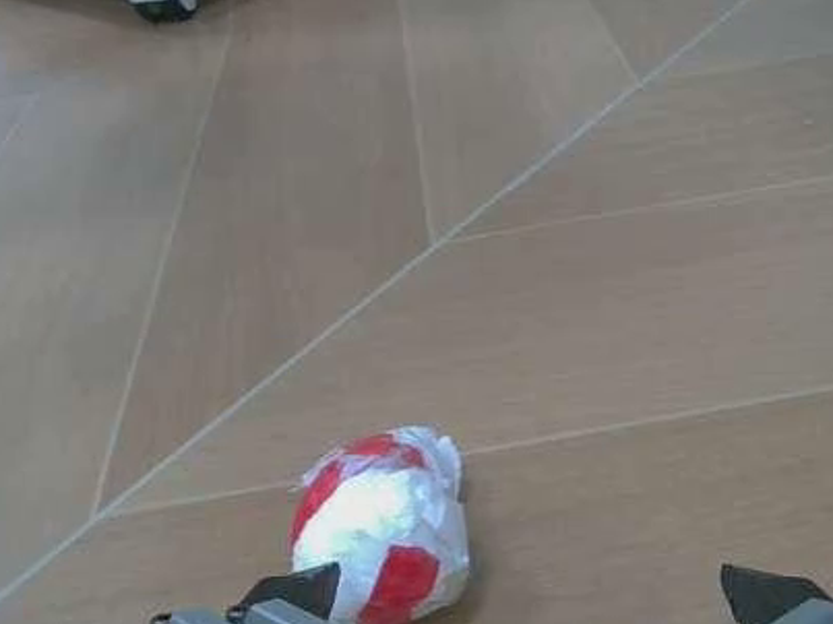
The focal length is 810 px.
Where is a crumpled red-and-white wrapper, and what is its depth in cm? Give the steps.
Location: (381, 523)
Opposite edges: (288, 540), (465, 522)
Size in pixels = √((465 − 288)² + (540 − 522)²) = 178 px
Physical size ≈ 5.3 cm
Distance from the camera = focal length × physical size / size in pixels = 810 × 5.3 / 178 = 24.1 cm
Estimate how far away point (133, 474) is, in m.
0.32
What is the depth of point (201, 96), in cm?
57.3
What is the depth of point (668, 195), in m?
0.41
